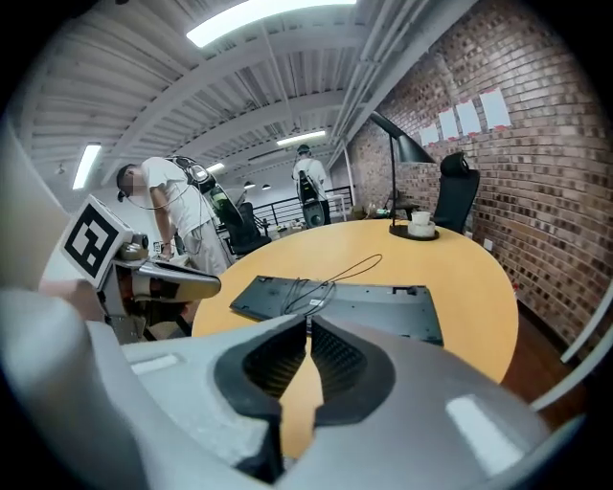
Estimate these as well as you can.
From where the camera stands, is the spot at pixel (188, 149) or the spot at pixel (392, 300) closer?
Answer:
the spot at pixel (392, 300)
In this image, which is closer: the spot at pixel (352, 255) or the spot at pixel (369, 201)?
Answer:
the spot at pixel (352, 255)
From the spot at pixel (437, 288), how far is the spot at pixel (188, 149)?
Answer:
4.45 m
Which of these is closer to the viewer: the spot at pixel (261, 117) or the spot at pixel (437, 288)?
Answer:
the spot at pixel (437, 288)
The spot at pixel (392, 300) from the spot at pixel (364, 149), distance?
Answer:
3.97 m
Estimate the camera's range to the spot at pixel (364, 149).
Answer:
3.11 m
